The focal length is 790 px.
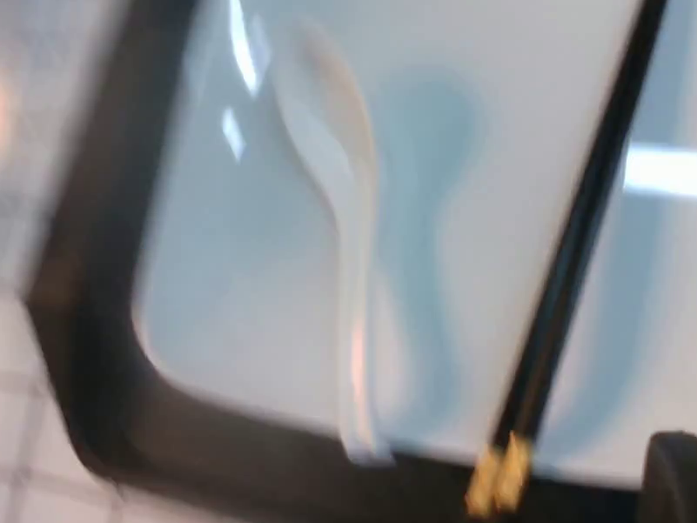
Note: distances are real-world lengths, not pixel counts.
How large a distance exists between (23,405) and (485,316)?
0.204 m

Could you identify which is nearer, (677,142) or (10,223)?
(677,142)

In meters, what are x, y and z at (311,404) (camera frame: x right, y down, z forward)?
(-0.014, 0.053, 0.294)

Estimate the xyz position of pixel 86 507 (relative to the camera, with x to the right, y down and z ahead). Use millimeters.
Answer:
(-106, 100, 330)

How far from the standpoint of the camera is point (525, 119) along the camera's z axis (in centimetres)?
28.9

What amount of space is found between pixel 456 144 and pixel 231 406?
0.132m

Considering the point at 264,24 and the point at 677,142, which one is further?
the point at 264,24

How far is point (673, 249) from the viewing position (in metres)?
0.258

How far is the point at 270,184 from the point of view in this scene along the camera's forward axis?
12.71 inches

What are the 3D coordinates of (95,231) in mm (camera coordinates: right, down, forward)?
(-99, -11, 322)

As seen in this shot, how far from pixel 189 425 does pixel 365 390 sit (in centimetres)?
7.4

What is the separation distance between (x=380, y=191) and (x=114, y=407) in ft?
0.442

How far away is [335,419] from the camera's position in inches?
11.42

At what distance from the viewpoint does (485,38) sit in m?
0.304

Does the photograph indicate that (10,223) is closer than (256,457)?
No

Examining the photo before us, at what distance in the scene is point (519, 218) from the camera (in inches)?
11.06

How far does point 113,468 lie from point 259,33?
18.5 centimetres

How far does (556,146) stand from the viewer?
282 mm

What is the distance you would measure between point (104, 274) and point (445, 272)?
13.5 cm

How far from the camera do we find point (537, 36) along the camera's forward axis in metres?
0.296

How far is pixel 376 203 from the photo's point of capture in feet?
0.991
